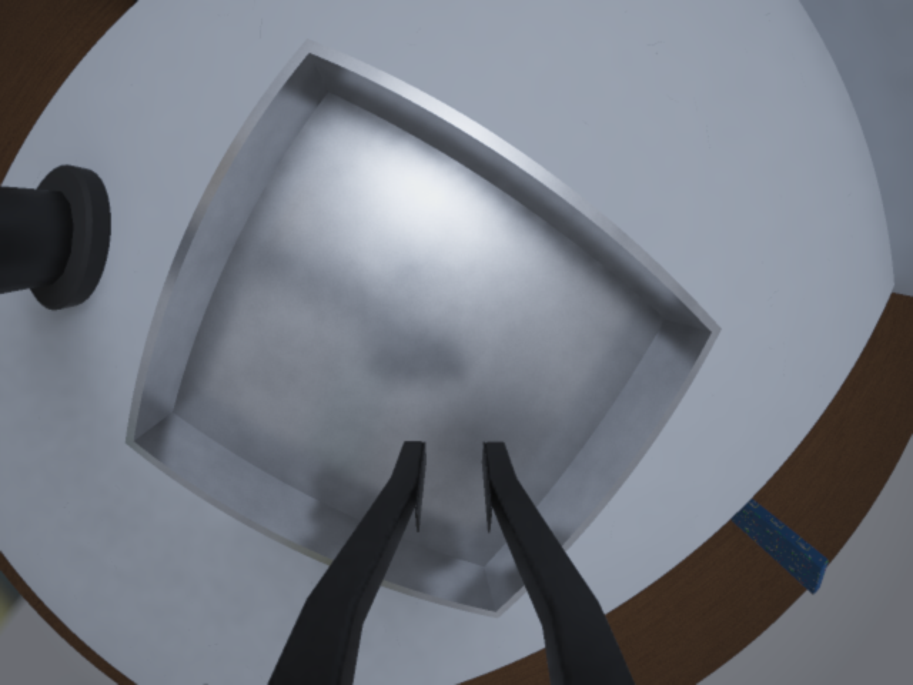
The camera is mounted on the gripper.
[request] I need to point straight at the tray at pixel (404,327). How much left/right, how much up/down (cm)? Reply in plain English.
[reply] In the wrist camera view, aligning the jaws with the tray takes a move of 2.4 centimetres to the left and 3.1 centimetres up.
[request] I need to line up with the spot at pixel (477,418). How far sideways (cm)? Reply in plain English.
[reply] To be in line with the spot at pixel (477,418), the fingertips should slide 1.1 centimetres to the right.
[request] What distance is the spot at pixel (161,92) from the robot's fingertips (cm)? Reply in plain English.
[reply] The spot at pixel (161,92) sits 24.9 centimetres from the gripper's fingertips.
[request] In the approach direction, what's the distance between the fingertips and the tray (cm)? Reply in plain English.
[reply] The along-axis distance from the fingertips to the tray works out to 5.4 centimetres.
